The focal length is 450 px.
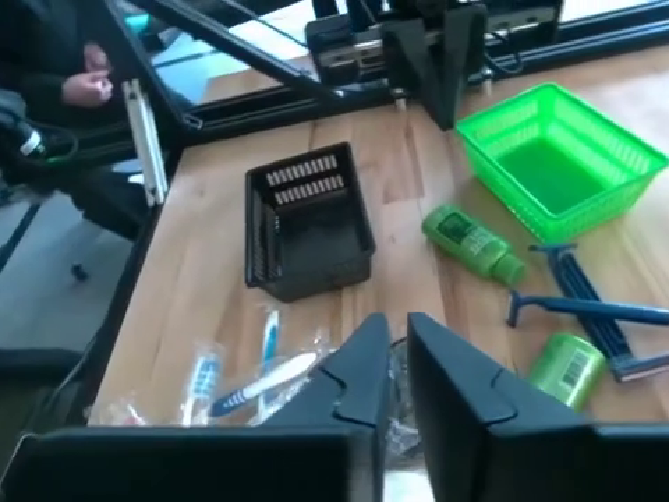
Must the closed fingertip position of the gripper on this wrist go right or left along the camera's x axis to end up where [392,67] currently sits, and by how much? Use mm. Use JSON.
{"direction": "right", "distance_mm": 26}

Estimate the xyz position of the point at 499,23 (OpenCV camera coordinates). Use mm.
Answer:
(119, -164, 315)

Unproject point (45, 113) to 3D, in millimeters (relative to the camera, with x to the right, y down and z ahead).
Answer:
(-420, -200, 674)

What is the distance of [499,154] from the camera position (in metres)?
0.453

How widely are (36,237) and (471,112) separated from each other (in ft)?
6.820

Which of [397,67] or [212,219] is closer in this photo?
[397,67]

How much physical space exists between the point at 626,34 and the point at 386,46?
39.1cm

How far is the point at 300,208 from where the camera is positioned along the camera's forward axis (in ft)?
1.603

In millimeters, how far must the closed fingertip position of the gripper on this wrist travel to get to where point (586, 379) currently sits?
238

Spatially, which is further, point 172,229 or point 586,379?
point 172,229

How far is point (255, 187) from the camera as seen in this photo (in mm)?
467

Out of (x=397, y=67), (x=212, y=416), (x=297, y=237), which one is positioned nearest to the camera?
(x=397, y=67)

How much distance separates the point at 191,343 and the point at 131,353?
0.060 meters

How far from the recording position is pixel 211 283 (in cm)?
45.4

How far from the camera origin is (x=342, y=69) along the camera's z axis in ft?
1.133

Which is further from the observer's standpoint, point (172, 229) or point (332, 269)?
point (172, 229)

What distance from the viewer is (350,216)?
18.13 inches

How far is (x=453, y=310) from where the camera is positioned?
36.4cm

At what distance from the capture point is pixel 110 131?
65.6cm

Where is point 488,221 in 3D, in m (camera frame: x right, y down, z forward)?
(0.144, -0.028, 0.413)

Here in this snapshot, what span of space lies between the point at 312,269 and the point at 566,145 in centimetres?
28.2

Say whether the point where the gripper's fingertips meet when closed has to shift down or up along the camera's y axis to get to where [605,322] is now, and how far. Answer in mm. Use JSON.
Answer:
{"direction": "down", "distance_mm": 34}

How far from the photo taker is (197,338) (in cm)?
41.6

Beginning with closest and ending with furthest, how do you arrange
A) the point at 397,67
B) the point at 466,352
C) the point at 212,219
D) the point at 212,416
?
the point at 466,352 < the point at 397,67 < the point at 212,416 < the point at 212,219

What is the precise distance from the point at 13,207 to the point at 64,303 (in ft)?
2.831

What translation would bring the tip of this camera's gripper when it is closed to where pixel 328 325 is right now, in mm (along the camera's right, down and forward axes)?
(-22, 46, 279)

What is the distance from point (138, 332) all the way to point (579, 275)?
39.6 cm
